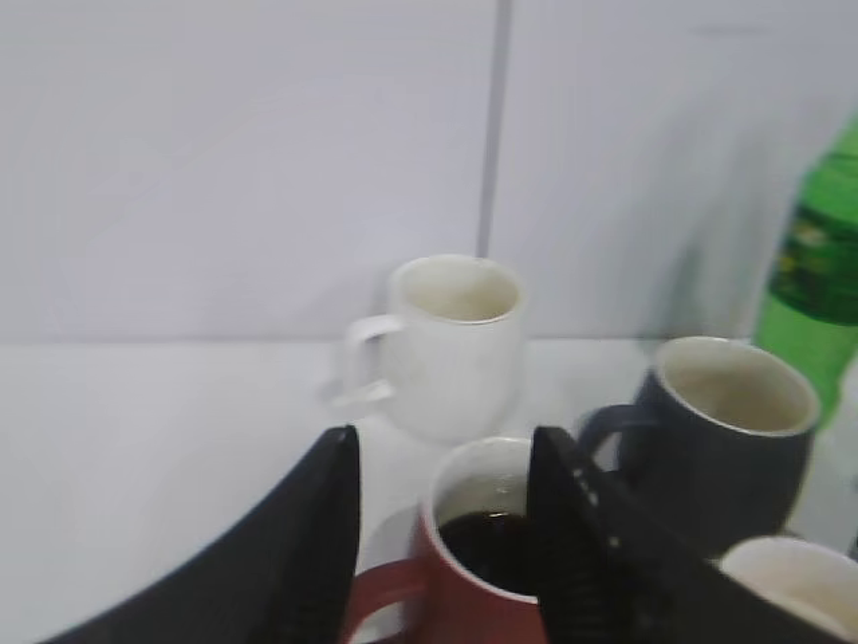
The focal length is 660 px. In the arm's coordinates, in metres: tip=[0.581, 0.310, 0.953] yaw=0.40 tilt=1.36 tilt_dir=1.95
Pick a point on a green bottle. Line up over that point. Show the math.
Green bottle: at (809, 315)
Going straight down, the gripper lands: below the image
Error right in the image: about 0.222 m
Error up in the image: about 0.230 m
Image right, in the arm's axes = (cos(yaw), sin(yaw)) = (cos(0.40), sin(0.40)) = (0.921, 0.389)
Image up, in the arm's axes = (-sin(yaw), cos(yaw)) = (-0.389, 0.921)
Move = error right * image right + error up * image up = 0.222 * (0.921, 0.389) + 0.230 * (-0.389, 0.921) = (0.115, 0.298) m
New position = tip + move = (0.581, 0.310) + (0.115, 0.298) = (0.696, 0.608) m
Distance to move = sqrt(0.115^2 + 0.298^2) = 0.319 m
Lined up before the move (within 0.02 m)? 0.319 >= 0.02, so no
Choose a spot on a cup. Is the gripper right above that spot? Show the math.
Cup: at (716, 430)
Going straight down, the gripper lands: below the image
Error right in the image: about 0.140 m
Error up in the image: about 0.141 m
Image right, in the arm's axes = (cos(yaw), sin(yaw)) = (cos(0.40), sin(0.40)) = (0.921, 0.389)
Image up, in the arm's axes = (-sin(yaw), cos(yaw)) = (-0.389, 0.921)
Move = error right * image right + error up * image up = 0.140 * (0.921, 0.389) + 0.141 * (-0.389, 0.921) = (0.074, 0.184) m
New position = tip + move = (0.581, 0.310) + (0.074, 0.184) = (0.655, 0.494) m
Distance to move = sqrt(0.074^2 + 0.184^2) = 0.198 m
Lined up (within 0.02 m)? 0.198 >= 0.02, so no
